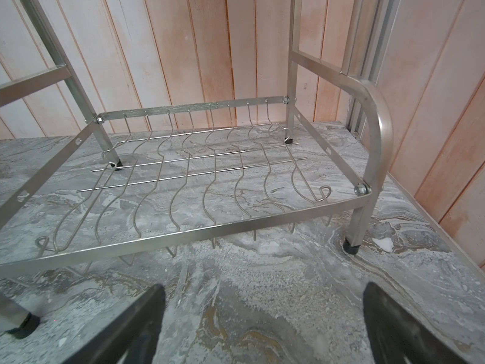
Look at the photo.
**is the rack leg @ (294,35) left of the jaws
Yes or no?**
no

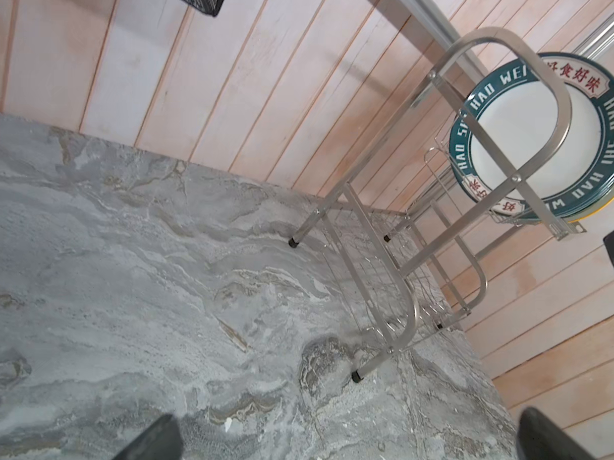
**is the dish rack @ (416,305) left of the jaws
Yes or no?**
no

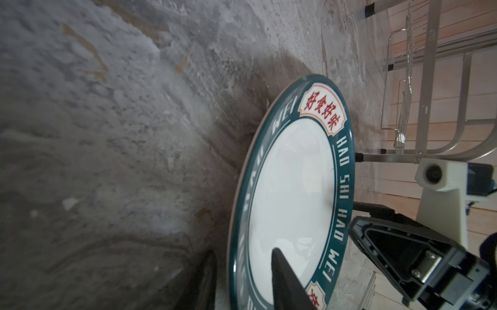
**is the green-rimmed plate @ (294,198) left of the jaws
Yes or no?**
no

